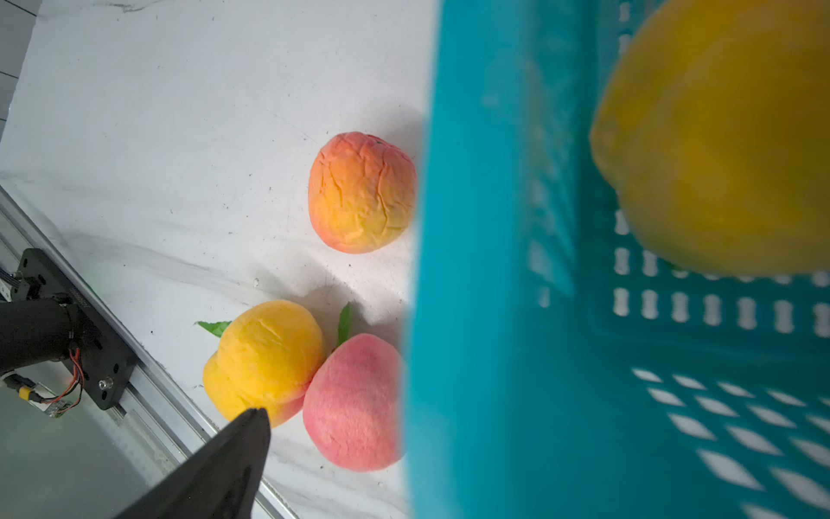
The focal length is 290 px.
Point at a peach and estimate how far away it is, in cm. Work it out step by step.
Pixel: (364, 181)
Endpoints: (309, 186), (415, 201)
Apparent size = sqrt((415 - 309)^2 + (201 - 186)^2) = 107 px
Actual size: about 6.2 cm
Depth = focal length * actual size / apparent size = 290 * 6.2 / 107 = 16.8 cm
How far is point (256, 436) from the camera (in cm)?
8.9
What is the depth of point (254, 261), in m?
0.255
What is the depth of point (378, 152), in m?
0.160
